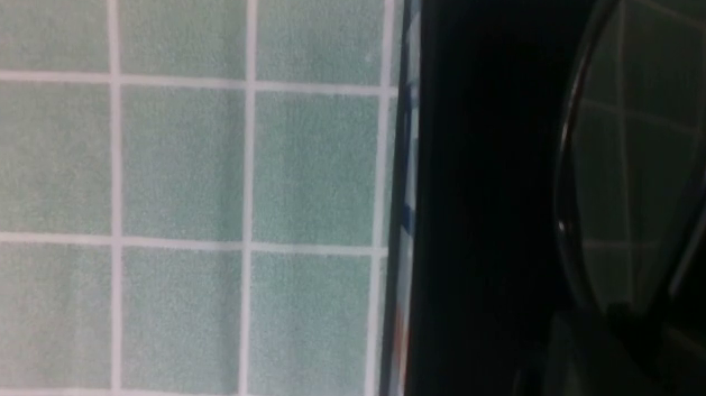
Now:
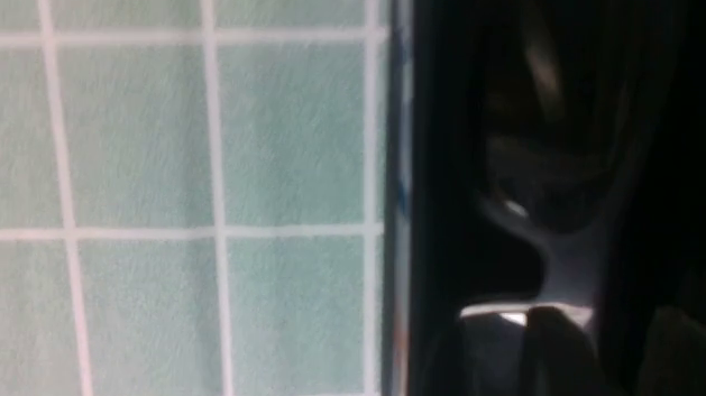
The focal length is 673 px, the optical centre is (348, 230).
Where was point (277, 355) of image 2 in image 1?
[288, 357]
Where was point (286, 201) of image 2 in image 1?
[305, 223]
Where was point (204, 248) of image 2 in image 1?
[232, 260]
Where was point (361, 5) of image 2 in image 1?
[379, 66]
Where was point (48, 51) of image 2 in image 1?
[114, 88]
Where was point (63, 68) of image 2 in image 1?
[126, 102]
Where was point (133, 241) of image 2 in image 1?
[171, 251]
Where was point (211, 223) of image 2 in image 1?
[240, 239]
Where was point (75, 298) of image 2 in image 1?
[115, 299]
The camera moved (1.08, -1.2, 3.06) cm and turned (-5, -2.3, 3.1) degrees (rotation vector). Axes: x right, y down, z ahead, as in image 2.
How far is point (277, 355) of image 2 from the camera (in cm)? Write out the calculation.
Same point in image 1: (288, 357)
Lens distortion: small
Corrected for the turn = (288, 357) rotated by (5, 2.3, -3.1) degrees = (321, 299)
Shift in y = 299 - 355 = -56 px
Pixels from centre = 299 - 230 = 69 px
Depth = (focal length * move down - pixels from centre * move ahead) / shift = (673 * (-1.2) - 69 * 3.06) / (-56) = (-807.6 - 211.14) / (-56) = -1018.74 / (-56) = 18.2 cm
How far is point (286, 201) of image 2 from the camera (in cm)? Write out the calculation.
Same point in image 1: (305, 223)
Lens distortion: small
Corrected for the turn = (305, 223) rotated by (5, 2.3, -3.1) degrees = (330, 166)
Shift in x = 330 - 286 = 44 px
Pixels from centre = 330 - 348 = -18 px
Depth = (focal length * move right - pixels from centre * move ahead) / shift = (673 * 1.08 - (-18) * 3.06) / 44 = (726.84 - (-55.08)) / 44 = 781.92 / 44 = 17.8 cm
